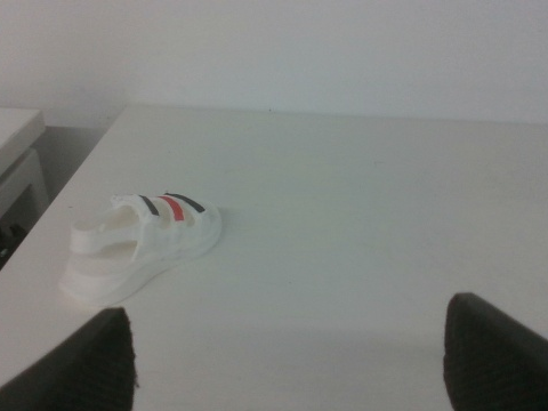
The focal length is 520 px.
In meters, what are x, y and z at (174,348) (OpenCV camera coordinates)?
(-0.058, 0.083, 0.301)

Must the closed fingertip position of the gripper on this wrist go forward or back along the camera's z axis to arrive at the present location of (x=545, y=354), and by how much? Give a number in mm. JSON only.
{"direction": "back", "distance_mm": 32}

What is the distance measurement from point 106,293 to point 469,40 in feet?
1.55

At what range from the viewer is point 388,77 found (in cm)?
60.2

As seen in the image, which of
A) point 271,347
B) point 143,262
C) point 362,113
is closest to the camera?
point 271,347

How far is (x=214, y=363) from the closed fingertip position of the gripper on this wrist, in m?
0.19

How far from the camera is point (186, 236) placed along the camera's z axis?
36.5 centimetres

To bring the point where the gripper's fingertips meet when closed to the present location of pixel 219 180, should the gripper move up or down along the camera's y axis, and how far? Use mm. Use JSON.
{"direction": "up", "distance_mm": 52}

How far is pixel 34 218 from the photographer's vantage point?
0.61 m

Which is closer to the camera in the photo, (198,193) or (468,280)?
(468,280)

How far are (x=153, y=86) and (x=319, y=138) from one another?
21.5 cm

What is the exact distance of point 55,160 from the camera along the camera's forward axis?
2.246ft

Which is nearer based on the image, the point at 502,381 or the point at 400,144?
the point at 502,381

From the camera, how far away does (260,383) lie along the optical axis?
0.920 feet

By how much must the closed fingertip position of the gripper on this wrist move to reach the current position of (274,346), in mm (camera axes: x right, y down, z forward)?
(-5, 54, 184)

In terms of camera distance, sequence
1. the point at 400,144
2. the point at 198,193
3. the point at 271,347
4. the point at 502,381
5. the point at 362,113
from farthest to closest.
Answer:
the point at 362,113, the point at 400,144, the point at 198,193, the point at 271,347, the point at 502,381

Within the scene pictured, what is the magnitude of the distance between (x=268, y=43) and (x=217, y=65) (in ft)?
0.21

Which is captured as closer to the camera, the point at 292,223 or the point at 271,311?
the point at 271,311

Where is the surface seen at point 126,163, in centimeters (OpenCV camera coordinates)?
(-14.2, -4.0, 50.1)

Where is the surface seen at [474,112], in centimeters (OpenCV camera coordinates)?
(24.0, -11.2, 61.8)

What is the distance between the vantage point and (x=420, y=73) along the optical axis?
1.964 feet

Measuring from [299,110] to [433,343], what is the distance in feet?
1.24

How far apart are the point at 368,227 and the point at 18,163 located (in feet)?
1.28

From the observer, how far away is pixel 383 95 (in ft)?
2.01

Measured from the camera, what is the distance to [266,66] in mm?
601

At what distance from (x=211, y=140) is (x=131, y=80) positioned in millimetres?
149

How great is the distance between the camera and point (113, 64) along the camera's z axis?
61.1 cm
